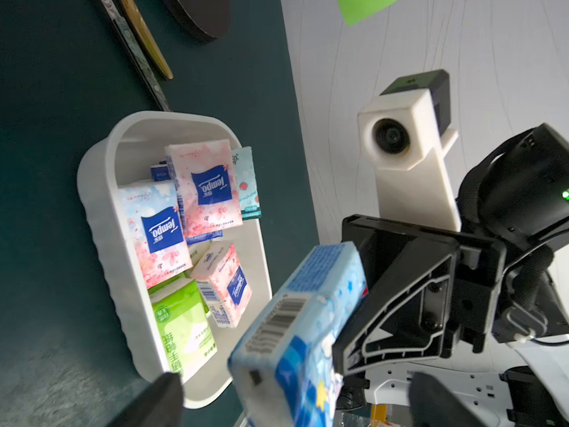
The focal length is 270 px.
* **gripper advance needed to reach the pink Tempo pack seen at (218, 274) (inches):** 6
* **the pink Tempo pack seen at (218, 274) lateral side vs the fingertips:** left
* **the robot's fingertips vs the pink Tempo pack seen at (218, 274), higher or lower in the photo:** lower
